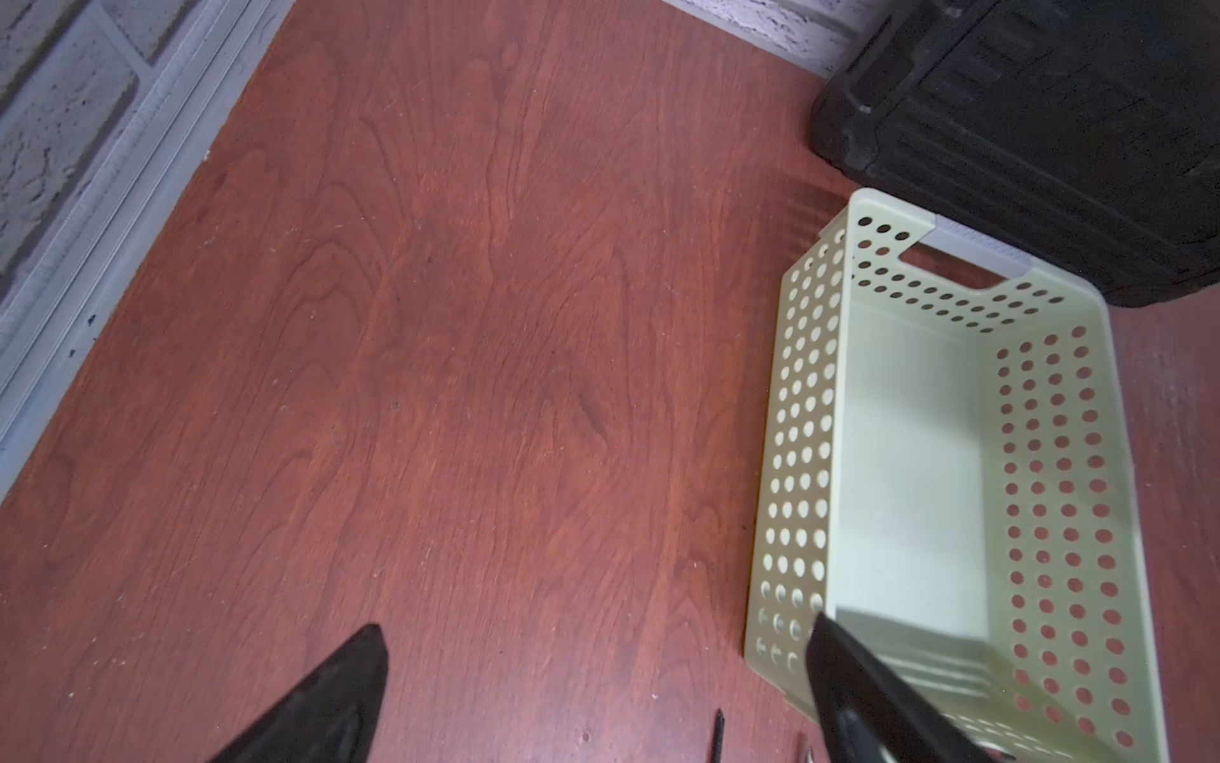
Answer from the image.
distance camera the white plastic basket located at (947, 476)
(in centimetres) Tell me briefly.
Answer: 33.0 centimetres, roughly.
